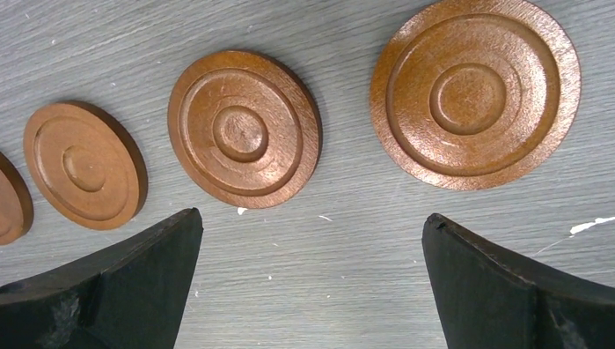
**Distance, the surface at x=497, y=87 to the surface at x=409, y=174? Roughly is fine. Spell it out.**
seventy-four millimetres

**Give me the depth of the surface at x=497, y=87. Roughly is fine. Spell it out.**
two hundred four millimetres

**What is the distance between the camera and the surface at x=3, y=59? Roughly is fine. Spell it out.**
two hundred ninety-nine millimetres

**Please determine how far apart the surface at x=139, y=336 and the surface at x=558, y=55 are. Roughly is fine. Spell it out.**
two hundred seventeen millimetres

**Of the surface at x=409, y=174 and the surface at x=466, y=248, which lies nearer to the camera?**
the surface at x=466, y=248

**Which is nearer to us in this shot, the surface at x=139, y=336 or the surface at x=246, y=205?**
the surface at x=139, y=336

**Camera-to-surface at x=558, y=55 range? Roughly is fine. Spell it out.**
one hundred eighty-six millimetres

